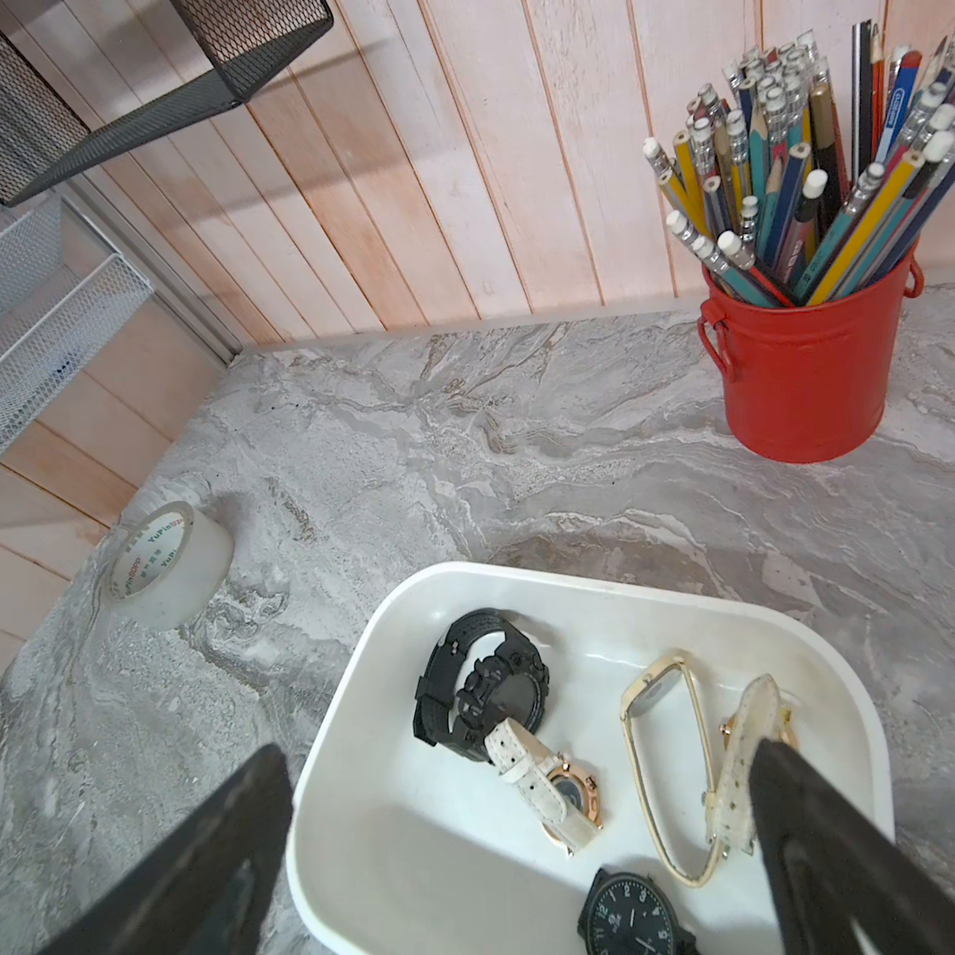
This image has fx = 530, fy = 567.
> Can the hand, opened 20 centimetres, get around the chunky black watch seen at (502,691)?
yes
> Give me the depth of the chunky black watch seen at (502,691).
approx. 27.6 centimetres
